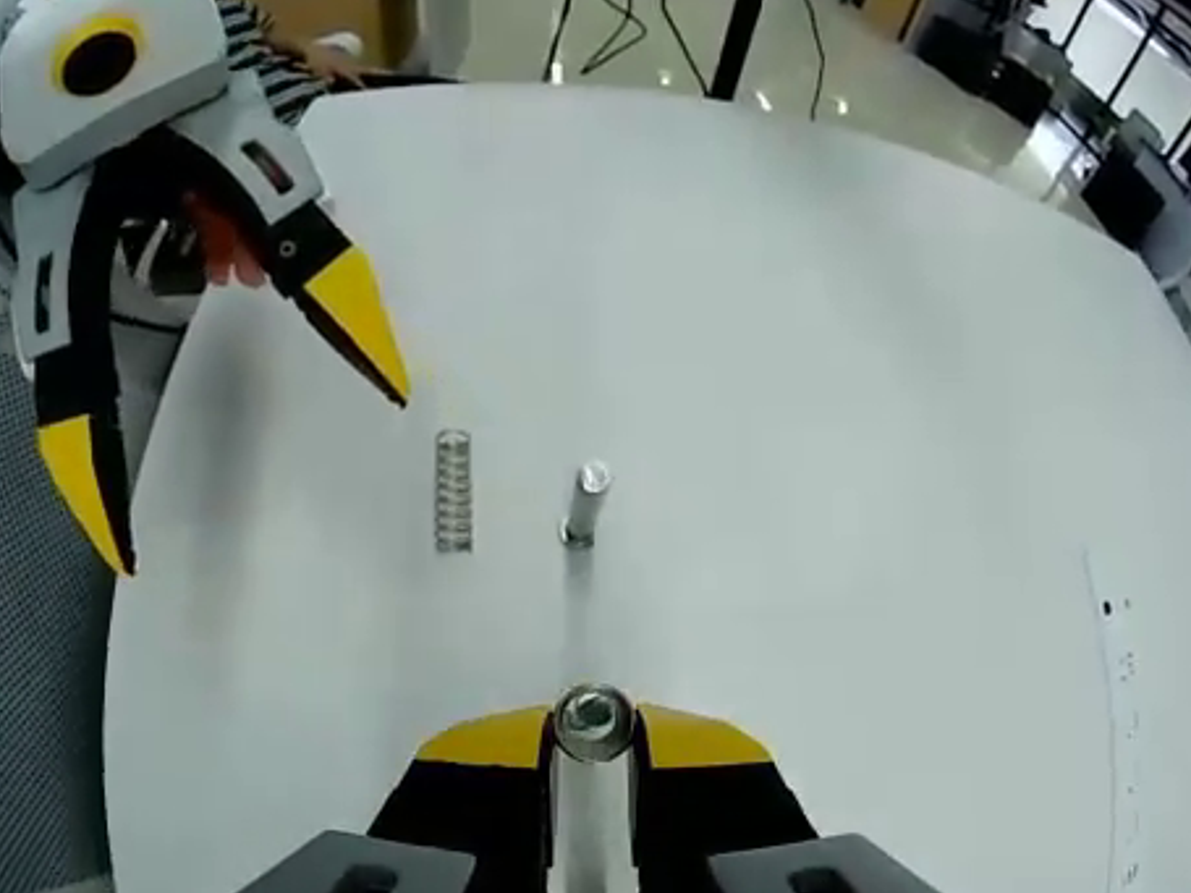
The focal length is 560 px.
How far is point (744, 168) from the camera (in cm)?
37.0
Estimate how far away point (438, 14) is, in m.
1.493
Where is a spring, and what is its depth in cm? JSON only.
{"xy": [451, 441], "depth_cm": 24.1}
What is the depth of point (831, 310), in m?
0.309
